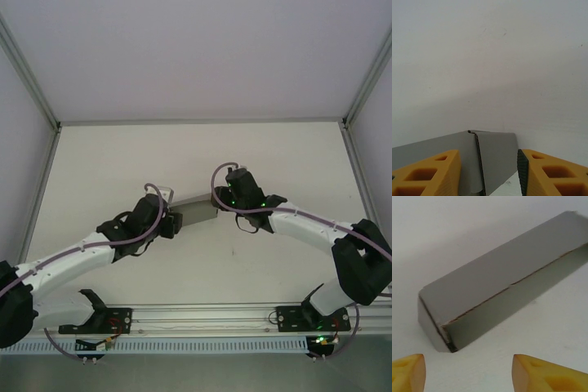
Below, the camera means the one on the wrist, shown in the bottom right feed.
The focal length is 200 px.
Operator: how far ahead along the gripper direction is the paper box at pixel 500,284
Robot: around 2.9 centimeters
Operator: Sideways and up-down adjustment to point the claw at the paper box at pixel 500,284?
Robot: right 1.5 centimeters / up 2.9 centimeters
